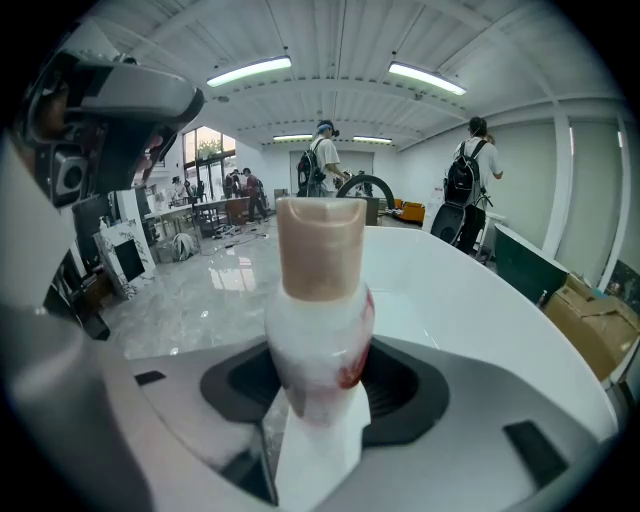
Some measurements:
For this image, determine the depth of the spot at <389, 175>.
About 5.56 metres.
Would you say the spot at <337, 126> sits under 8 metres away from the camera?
Yes.
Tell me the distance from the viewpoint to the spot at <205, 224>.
About 2.96 metres.
